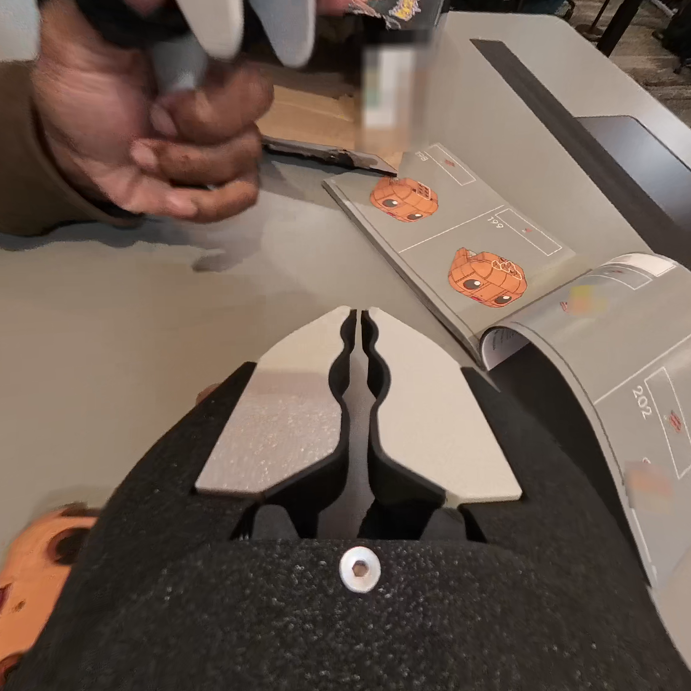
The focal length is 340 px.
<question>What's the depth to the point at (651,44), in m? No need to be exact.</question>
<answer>2.63</answer>
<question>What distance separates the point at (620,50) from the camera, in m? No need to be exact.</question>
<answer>2.52</answer>
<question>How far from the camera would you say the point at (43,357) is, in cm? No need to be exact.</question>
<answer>19</answer>
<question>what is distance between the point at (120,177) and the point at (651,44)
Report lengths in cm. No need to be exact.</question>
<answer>439</answer>
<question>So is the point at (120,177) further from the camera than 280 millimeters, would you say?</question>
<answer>no</answer>
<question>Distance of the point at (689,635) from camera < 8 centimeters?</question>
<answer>no</answer>
